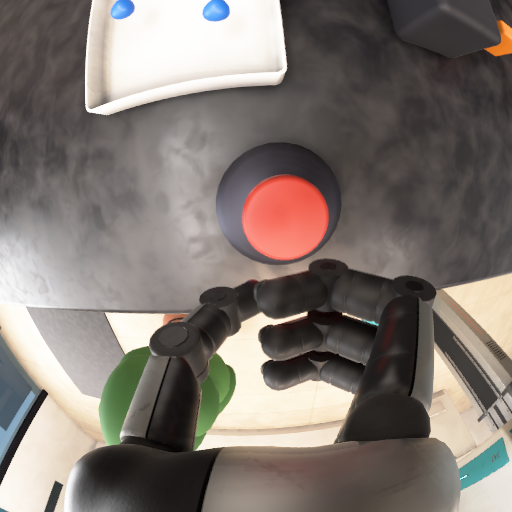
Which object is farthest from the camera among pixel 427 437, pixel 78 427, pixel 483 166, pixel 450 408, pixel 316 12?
pixel 78 427

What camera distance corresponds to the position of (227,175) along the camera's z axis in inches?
7.95

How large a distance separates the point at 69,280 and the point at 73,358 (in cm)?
208.7

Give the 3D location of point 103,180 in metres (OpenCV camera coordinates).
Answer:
(-0.162, -0.080, 0.209)

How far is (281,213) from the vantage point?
0.560 ft

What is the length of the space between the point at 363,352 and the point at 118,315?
1605mm

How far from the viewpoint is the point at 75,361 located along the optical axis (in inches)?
61.88

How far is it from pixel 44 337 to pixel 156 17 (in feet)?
8.11

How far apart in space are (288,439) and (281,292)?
2464mm

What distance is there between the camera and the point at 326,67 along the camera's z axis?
0.17 metres

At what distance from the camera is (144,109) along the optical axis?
0.18 meters

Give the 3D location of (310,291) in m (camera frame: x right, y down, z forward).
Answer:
(0.019, 0.013, 0.082)

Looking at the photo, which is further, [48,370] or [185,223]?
[48,370]

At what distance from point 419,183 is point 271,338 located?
0.24 metres

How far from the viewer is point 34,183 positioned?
202mm

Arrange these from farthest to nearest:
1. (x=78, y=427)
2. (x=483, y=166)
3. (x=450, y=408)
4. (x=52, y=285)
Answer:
(x=78, y=427) > (x=450, y=408) > (x=52, y=285) > (x=483, y=166)

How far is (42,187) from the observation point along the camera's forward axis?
0.20m

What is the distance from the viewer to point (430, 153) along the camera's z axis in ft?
0.65

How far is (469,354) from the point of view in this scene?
1.829 feet

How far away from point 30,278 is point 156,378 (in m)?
0.38

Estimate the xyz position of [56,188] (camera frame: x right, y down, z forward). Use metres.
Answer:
(-0.240, -0.081, 0.208)

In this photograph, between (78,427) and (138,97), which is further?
(78,427)
